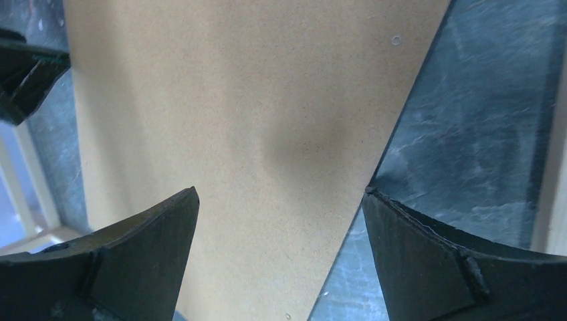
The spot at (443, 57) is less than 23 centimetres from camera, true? yep
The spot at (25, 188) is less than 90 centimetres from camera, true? yep
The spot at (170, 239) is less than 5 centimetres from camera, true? nope
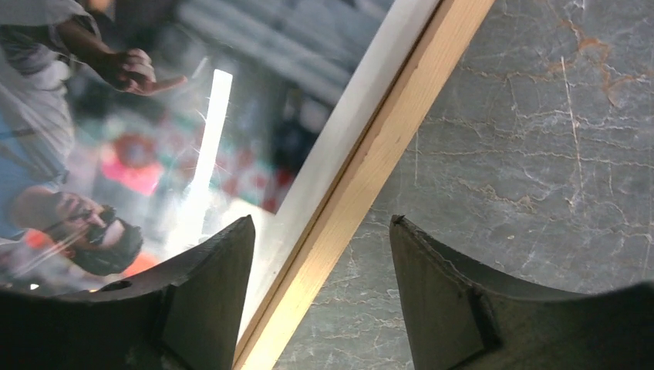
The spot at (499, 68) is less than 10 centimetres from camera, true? nope
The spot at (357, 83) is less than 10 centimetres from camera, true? nope
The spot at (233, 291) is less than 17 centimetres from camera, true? yep
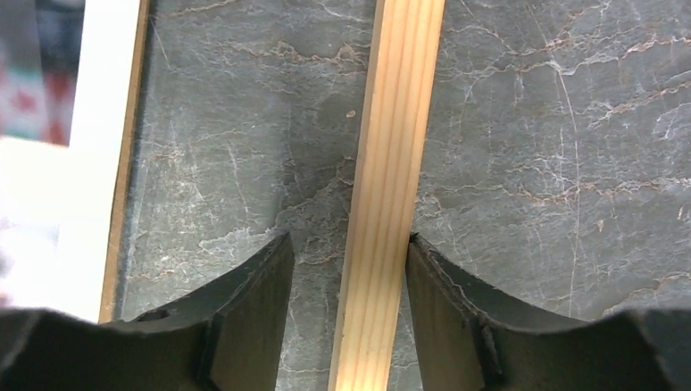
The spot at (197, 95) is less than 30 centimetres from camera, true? yep
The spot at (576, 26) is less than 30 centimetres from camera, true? yep
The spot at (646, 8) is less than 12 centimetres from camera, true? nope
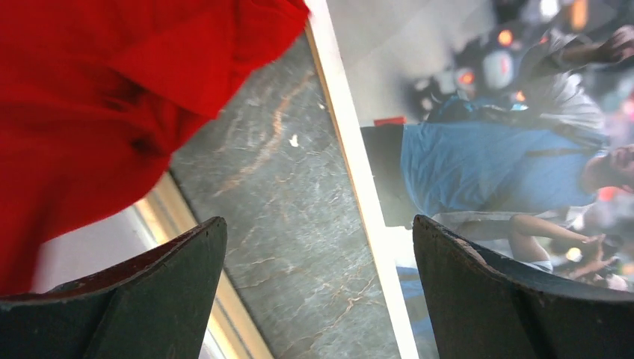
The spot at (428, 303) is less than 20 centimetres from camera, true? yep
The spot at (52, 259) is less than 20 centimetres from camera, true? nope
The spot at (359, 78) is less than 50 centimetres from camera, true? yep
